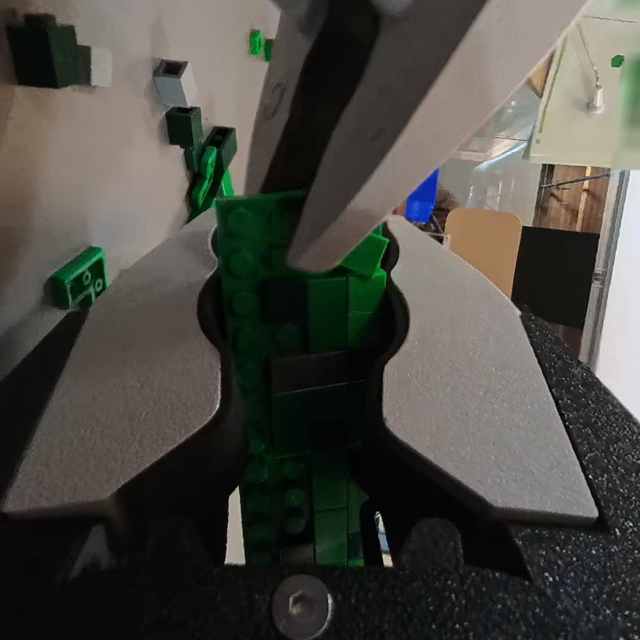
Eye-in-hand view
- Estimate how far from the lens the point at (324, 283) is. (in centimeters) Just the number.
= 9.6
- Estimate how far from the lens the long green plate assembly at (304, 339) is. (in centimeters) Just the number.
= 10.2
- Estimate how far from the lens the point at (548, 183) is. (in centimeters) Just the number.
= 398.2
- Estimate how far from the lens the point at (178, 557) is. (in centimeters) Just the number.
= 6.0
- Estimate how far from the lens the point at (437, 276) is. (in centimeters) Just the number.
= 10.2
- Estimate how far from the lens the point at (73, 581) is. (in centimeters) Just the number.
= 5.4
